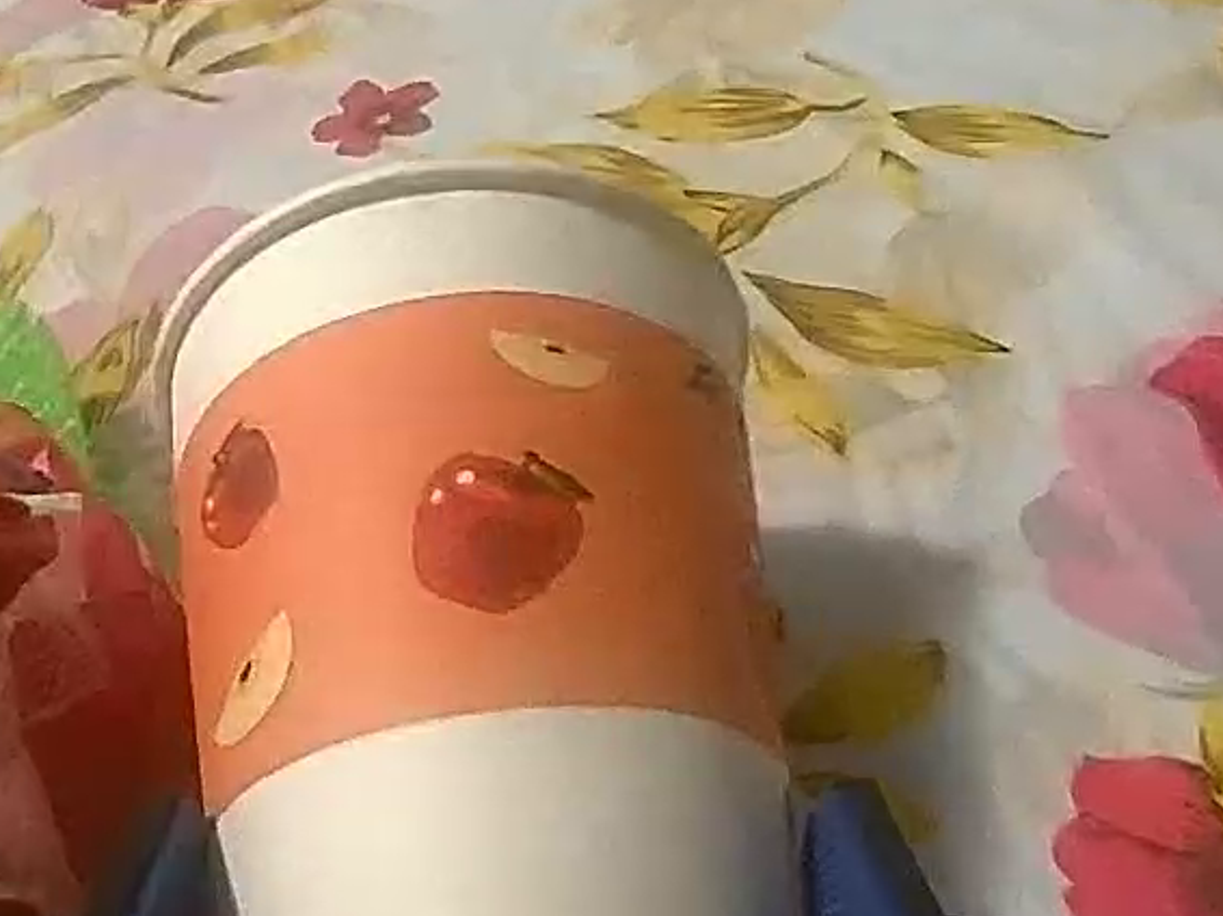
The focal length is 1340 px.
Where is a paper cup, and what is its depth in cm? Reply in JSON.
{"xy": [478, 618], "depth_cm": 11.1}
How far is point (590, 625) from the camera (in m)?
0.112
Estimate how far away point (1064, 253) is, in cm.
21.7
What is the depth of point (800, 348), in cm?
21.2
